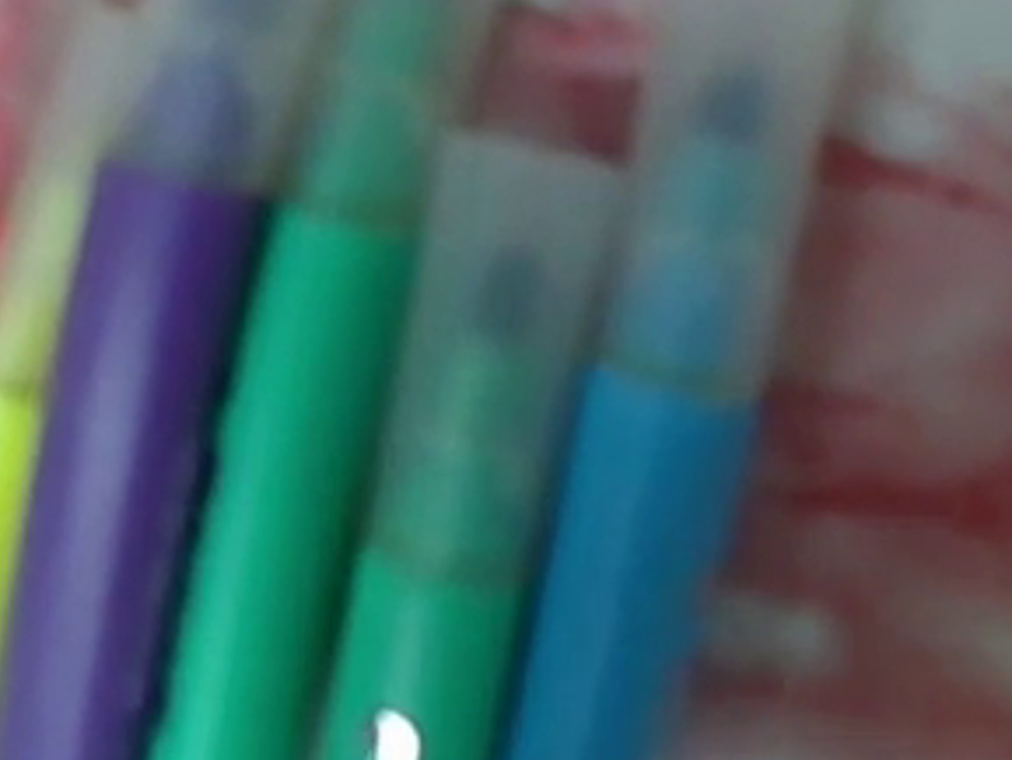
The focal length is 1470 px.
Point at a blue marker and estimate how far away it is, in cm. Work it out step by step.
Position in the image: (590, 737)
Opposite edges: (543, 569), (706, 608)
Size in pixels = sqrt((706 - 543)**2 + (608 - 569)**2) = 168 px
Actual size ~ 1.4 cm
Depth = focal length * actual size / size in pixels = 1470 * 1.4 / 168 = 12.2 cm
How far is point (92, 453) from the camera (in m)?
0.12
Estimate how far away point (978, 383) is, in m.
0.12
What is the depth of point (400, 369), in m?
0.12
